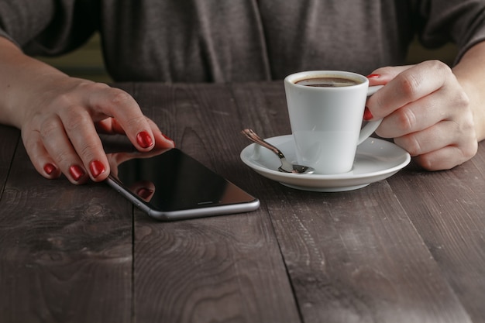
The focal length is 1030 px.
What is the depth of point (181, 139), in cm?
85.7
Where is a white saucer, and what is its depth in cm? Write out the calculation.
Position in the image: (360, 175)
Edge pixels: (242, 161), (407, 164)
Apparent span = √((407 - 242)² + (164 - 161)²) = 165 px
True span ≈ 12.2 cm
Depth = focal length · true span / apparent span = 1030 · 12.2 / 165 = 76.2 cm
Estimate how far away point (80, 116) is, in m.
0.79
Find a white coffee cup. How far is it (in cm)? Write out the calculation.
Position in the image: (328, 118)
Edge pixels: (325, 70), (331, 173)
Apparent span = √((331 - 325)² + (173 - 70)²) = 103 px
True span ≈ 7.4 cm
Depth = focal length · true span / apparent span = 1030 · 7.4 / 103 = 74.0 cm
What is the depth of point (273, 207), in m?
0.71
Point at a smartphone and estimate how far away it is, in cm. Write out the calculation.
Position in the image: (174, 185)
Edge pixels: (111, 170), (258, 207)
Apparent span = √((258 - 111)² + (207 - 170)²) = 152 px
True span ≈ 10.7 cm
Depth = focal length · true span / apparent span = 1030 · 10.7 / 152 = 72.5 cm
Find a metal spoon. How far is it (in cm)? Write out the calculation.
Position in the image: (282, 158)
Edge pixels: (242, 130), (311, 173)
Apparent span = √((311 - 242)² + (173 - 130)²) = 81 px
True span ≈ 6.0 cm
Depth = focal length · true span / apparent span = 1030 · 6.0 / 81 = 76.3 cm
